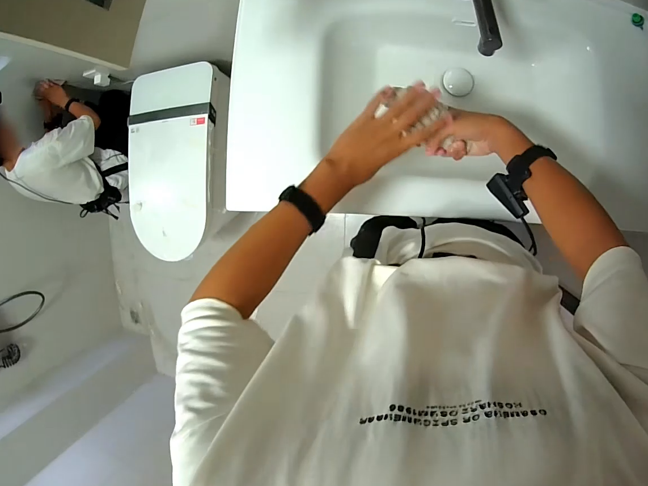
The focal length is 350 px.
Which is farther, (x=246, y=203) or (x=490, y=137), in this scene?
(x=246, y=203)

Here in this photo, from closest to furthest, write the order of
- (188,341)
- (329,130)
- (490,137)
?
(188,341)
(490,137)
(329,130)

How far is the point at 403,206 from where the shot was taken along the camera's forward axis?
606mm

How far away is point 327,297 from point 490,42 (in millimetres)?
415

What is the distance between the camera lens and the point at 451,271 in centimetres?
38.5

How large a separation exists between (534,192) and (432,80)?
39.2cm

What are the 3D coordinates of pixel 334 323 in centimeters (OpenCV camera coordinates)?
(1.0, 8.8, 37.7)

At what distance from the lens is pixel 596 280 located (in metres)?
0.272

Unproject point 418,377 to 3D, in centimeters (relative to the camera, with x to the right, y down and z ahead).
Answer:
(7.7, 11.2, 26.8)

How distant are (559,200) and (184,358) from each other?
0.455 m

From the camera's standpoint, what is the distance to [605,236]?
29.1 centimetres

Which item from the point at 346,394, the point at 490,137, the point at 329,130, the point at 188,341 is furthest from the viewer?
the point at 329,130

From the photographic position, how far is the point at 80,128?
102.5 cm

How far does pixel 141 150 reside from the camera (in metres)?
1.135

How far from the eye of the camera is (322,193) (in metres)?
0.436

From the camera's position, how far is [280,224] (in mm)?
414

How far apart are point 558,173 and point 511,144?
80mm

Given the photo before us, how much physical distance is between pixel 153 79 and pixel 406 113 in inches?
42.46

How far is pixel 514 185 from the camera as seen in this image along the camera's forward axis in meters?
0.412

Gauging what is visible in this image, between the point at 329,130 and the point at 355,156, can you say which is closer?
the point at 355,156

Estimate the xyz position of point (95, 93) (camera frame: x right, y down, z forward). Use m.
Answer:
(-1.088, -0.678, 1.269)

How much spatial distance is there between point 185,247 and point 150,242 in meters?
0.166
